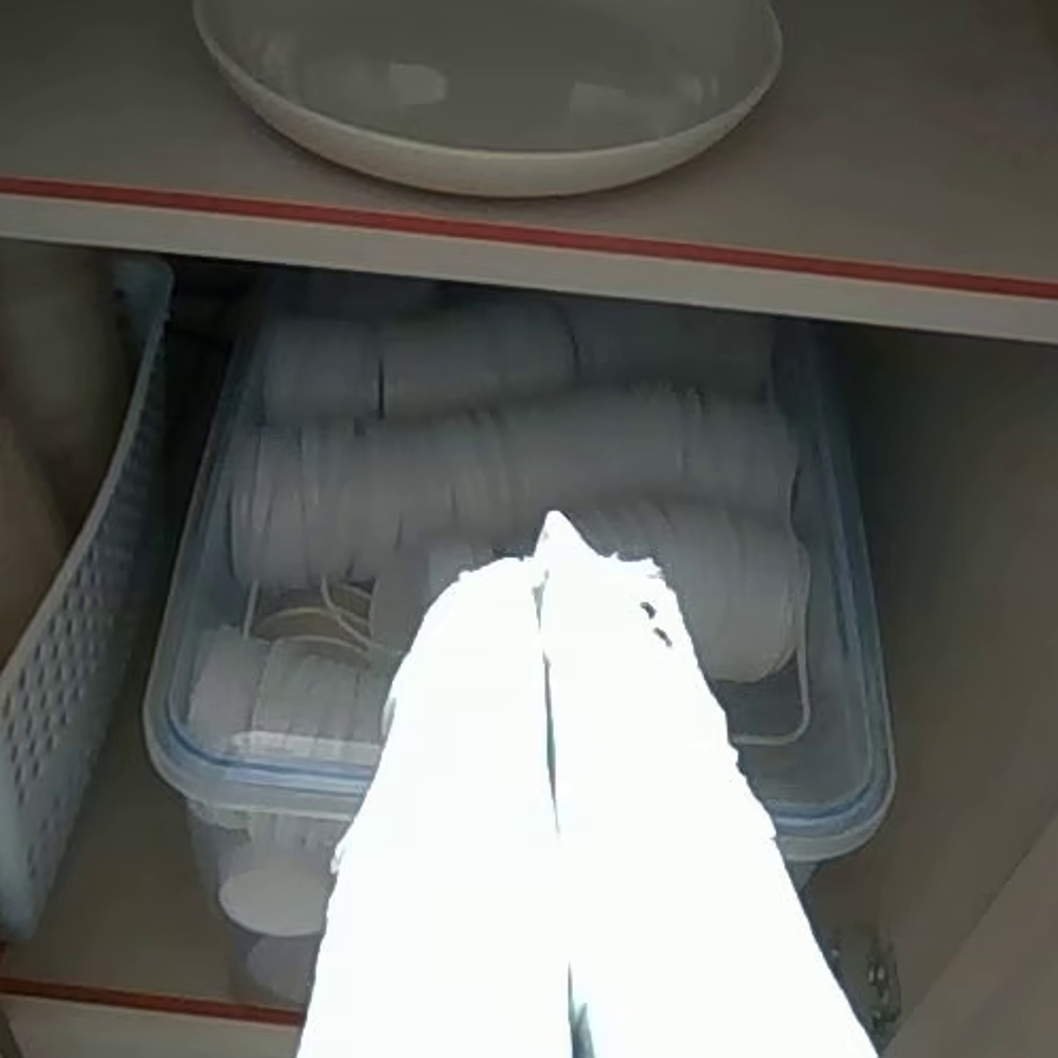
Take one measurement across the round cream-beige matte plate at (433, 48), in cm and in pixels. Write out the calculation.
True span ~ 20.0 cm
Edges: (208, 48), (781, 48)
Span in the image = 781 - 208 = 573 px
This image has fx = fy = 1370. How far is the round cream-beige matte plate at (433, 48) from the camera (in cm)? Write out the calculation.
Distance = focal length * true span / span in the image = 1370 * 20.0 / 573 = 47.8 cm
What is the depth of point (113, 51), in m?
0.48
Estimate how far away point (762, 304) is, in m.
0.43
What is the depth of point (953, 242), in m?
0.44
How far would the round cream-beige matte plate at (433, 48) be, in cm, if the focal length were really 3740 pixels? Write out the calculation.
Distance = focal length * true span / span in the image = 3740 * 20.0 / 573 = 130.5 cm
